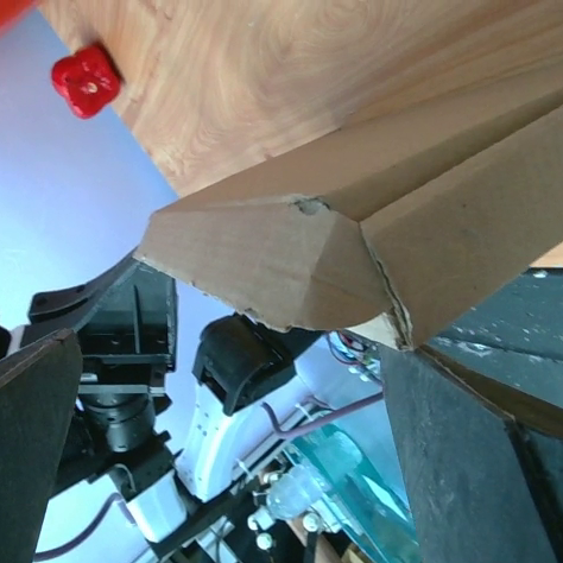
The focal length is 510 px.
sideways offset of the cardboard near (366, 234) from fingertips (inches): 1.3 right
